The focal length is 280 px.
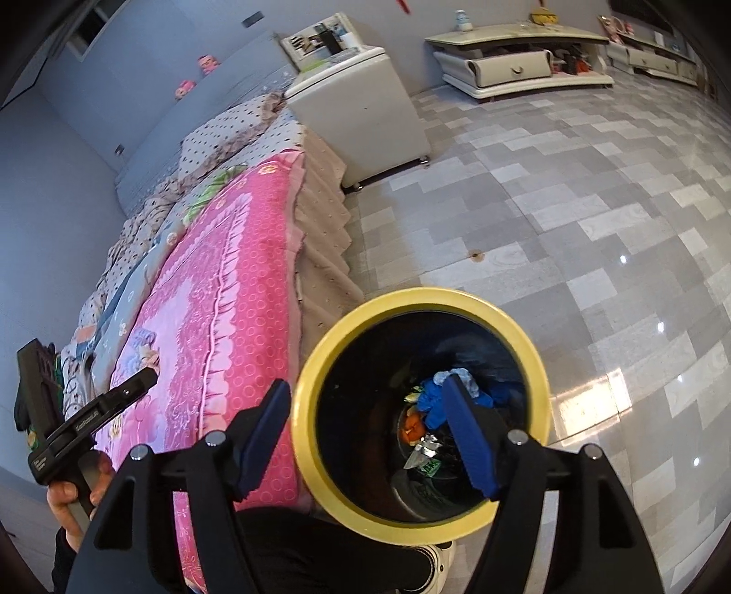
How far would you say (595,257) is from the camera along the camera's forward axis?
63.7cm

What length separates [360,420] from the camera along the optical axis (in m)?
0.41

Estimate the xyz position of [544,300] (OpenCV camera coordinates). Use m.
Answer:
(0.501, -0.030, 0.670)

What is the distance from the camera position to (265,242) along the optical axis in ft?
1.52

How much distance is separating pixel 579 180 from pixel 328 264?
1019 mm

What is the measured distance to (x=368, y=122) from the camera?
98.5 centimetres

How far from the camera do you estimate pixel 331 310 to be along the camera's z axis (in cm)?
61.5

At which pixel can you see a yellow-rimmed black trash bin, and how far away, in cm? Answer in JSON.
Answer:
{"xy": [535, 362], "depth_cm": 22.1}

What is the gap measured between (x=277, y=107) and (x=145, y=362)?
62.14 inches

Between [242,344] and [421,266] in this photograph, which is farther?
[421,266]

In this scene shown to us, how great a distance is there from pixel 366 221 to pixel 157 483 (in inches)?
46.09

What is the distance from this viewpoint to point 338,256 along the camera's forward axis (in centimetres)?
76.8

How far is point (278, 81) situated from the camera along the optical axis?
1279 mm

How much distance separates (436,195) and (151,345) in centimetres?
110.3

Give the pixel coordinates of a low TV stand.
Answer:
[521, 60]

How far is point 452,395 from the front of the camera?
0.356ft

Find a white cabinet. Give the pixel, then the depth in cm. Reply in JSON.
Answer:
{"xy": [360, 123], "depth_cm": 98.5}

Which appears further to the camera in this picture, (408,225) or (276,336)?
(408,225)

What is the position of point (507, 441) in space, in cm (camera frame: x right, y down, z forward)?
(4.5, 4.1, 7.3)

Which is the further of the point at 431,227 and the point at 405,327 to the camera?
the point at 431,227
